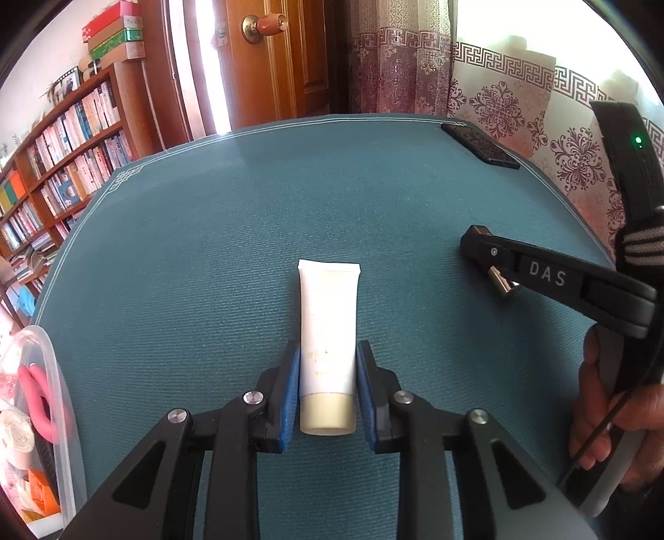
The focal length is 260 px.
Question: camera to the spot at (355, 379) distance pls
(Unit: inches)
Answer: It's roughly 4.3 in from the lens.

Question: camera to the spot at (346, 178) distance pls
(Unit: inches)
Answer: It's roughly 9.7 in from the lens.

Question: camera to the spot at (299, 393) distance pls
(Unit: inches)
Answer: It's roughly 4.2 in from the lens.

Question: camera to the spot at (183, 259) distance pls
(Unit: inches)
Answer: It's roughly 7.3 in from the lens.

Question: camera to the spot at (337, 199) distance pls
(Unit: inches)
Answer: It's roughly 8.7 in from the lens.

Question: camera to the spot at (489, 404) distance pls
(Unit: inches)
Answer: It's roughly 4.3 in from the lens.

